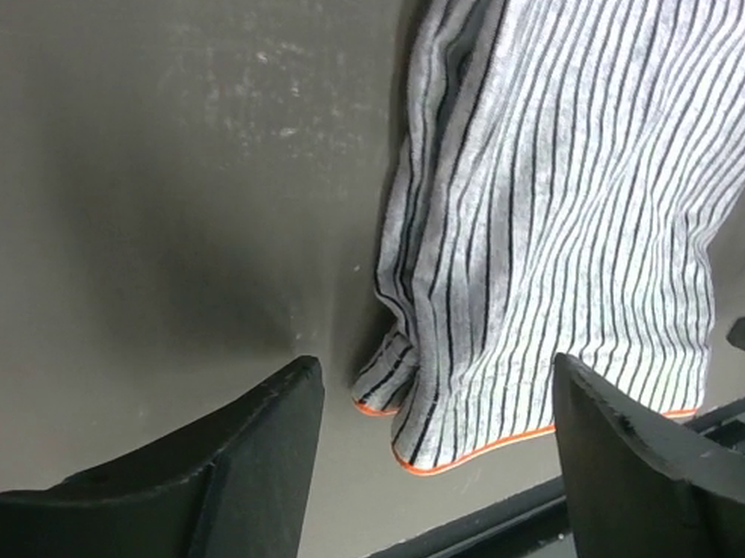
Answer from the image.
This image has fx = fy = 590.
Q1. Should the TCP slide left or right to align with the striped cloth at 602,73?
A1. right

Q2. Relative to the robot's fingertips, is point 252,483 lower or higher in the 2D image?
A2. lower

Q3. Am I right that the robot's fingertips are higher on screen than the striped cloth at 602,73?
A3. no

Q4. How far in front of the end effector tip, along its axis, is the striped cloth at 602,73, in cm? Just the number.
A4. 7.0

